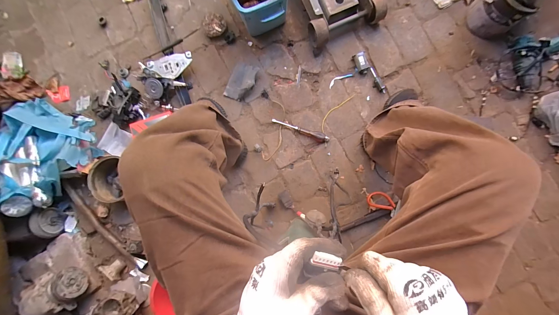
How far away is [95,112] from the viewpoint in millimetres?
896

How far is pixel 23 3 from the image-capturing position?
98.5 cm

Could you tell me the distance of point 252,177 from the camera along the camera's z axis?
2.797 feet

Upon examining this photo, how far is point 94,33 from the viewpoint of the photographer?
0.937 meters

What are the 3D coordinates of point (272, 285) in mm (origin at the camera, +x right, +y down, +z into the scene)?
(-7, 120, 223)

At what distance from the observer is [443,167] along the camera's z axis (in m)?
0.406

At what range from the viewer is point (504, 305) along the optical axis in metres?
0.771

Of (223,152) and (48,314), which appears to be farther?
(48,314)

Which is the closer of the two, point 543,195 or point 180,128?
point 180,128

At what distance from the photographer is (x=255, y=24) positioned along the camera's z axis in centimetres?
79.4

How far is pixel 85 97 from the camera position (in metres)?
0.916

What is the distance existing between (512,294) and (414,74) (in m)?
0.785

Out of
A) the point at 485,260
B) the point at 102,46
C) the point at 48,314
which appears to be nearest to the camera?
the point at 485,260

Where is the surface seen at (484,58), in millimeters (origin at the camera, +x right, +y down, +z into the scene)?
(698, -336, 810)

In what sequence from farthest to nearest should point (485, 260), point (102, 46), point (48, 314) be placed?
point (102, 46)
point (48, 314)
point (485, 260)

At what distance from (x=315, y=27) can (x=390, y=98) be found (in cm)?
34.6

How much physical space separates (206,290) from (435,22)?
1053 mm

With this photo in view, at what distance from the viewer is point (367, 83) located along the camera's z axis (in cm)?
83.6

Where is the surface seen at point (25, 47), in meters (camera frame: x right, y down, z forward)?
(-1.038, -0.451, 0.970)

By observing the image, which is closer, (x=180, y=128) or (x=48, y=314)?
(x=180, y=128)

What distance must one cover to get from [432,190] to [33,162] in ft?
3.898

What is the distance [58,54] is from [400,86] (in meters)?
1.321

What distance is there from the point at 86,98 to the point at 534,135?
5.239 feet
